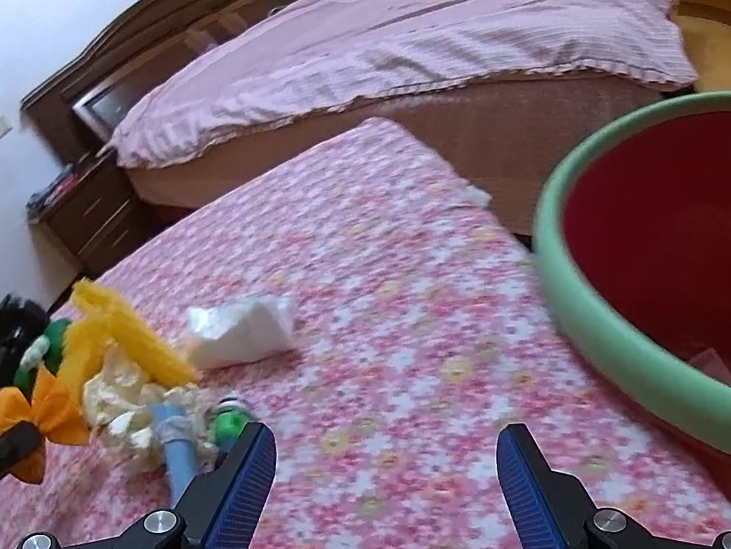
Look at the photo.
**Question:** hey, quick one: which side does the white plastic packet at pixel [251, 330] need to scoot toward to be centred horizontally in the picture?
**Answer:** right

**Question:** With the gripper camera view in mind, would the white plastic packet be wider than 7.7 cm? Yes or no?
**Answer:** no

